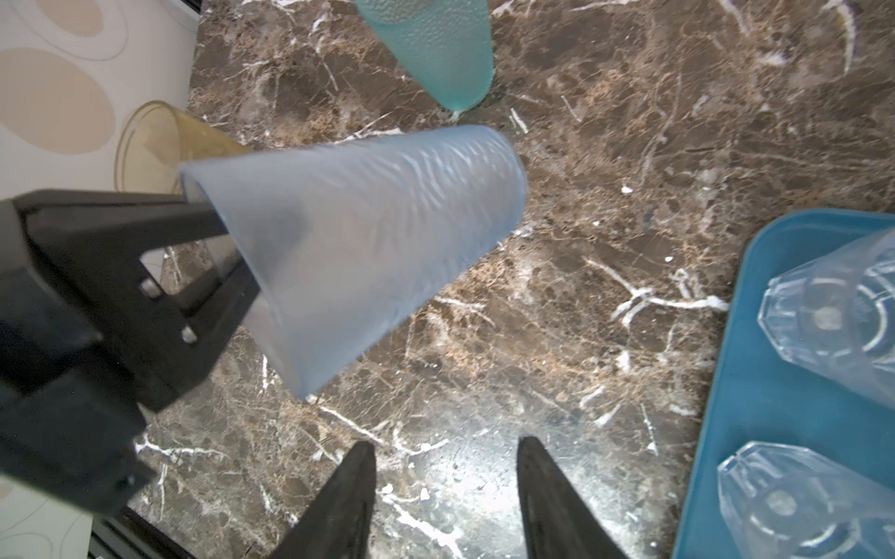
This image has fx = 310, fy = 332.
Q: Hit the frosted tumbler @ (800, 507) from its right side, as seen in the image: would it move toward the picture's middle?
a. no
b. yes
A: b. yes
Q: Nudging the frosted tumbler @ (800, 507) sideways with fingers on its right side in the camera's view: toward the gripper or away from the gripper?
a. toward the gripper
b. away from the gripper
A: a. toward the gripper
